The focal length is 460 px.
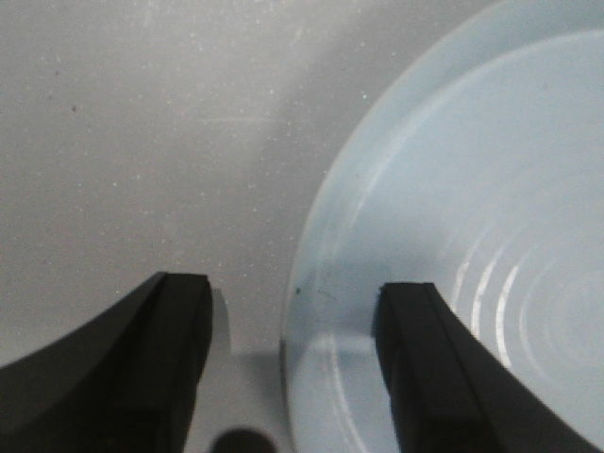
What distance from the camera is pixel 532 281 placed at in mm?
132

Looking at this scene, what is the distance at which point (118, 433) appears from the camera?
0.232 feet

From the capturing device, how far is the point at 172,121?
0.395 ft

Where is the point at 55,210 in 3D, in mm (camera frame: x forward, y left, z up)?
(121, 64, -1)

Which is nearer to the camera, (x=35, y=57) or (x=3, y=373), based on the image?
(x=3, y=373)

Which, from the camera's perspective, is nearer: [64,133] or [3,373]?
[3,373]

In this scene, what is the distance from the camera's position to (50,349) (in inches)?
3.06

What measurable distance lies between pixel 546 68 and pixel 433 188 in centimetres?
4.4

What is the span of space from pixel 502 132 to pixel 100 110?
0.106 m

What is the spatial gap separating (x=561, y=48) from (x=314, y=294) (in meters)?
0.094

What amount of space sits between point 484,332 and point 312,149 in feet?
0.234

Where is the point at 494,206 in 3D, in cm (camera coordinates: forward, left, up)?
(12.9, -5.3, 0.0)

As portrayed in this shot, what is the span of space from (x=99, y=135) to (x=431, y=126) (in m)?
0.087

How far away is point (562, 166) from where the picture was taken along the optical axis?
0.425 ft

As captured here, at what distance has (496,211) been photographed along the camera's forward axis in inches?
5.07

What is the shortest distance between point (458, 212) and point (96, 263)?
98 mm

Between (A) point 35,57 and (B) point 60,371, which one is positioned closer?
(B) point 60,371

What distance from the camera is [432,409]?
0.243 feet

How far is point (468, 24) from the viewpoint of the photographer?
0.122 metres

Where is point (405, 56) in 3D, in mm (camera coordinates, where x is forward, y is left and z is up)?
(123, -27, 40)

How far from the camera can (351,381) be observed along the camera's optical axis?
0.131m
